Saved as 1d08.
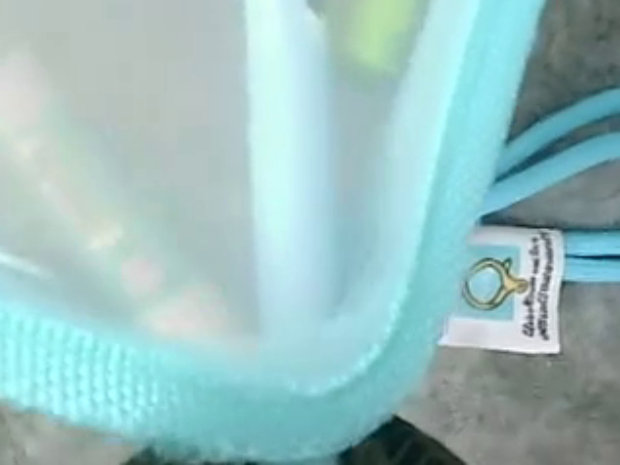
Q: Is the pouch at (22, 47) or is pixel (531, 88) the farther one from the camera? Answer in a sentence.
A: The farther one is pixel (531, 88).
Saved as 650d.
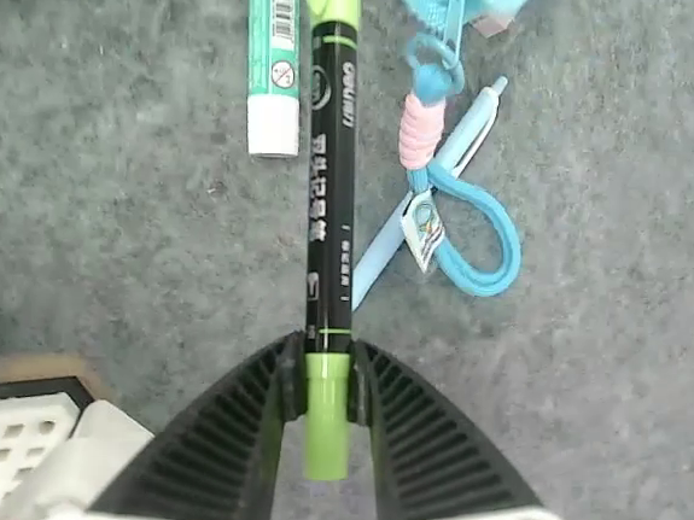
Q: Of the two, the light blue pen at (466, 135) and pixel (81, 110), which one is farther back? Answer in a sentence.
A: It's the light blue pen at (466, 135).
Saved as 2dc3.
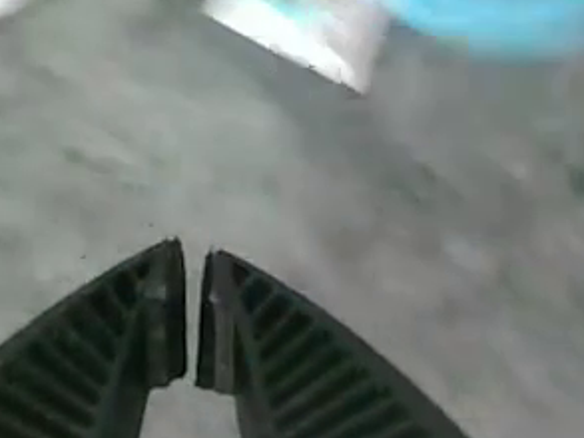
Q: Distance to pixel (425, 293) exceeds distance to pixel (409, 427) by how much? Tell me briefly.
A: 10.5 cm more distance.
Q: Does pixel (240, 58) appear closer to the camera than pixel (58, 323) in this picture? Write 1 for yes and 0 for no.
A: 0
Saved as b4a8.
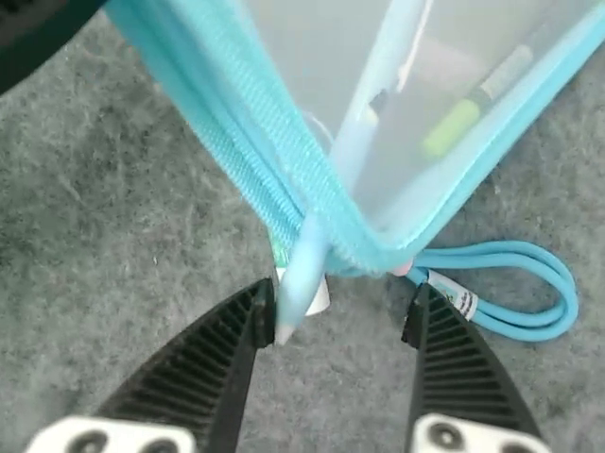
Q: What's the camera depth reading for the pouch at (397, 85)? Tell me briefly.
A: 19.8 cm.
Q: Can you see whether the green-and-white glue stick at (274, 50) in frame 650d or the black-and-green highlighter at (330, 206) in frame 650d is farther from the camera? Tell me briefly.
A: The green-and-white glue stick, I'd say.
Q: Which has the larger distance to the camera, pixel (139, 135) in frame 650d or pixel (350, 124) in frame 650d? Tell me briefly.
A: Pixel (139, 135) in frame 650d, by depth.
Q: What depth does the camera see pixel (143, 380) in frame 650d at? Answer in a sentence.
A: It's 21.6 cm away.
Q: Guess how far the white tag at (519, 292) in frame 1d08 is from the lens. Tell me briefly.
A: Looks like 20.9 cm.
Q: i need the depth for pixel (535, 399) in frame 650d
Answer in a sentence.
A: Pixel (535, 399) in frame 650d sits about 28.4 cm away.
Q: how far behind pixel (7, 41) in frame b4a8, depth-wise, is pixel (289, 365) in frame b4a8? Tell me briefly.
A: by 11.6 cm
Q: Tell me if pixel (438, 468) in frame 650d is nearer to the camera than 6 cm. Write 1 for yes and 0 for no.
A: 0
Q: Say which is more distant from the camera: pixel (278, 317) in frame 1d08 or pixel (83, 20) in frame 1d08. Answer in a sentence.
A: The farther one is pixel (83, 20) in frame 1d08.
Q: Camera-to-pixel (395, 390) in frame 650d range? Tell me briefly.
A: 11.4 cm, roughly.
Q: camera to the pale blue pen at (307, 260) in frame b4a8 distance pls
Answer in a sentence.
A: It's 12.5 cm away.
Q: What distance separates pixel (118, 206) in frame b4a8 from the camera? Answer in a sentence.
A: It's roughly 18.5 cm from the lens.
